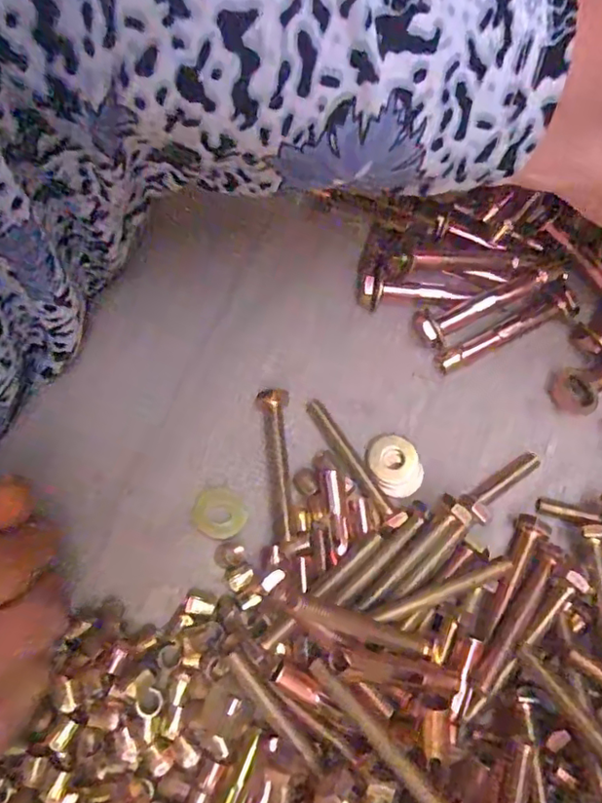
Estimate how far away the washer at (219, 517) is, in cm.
24.1
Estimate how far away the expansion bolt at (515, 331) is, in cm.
25.5
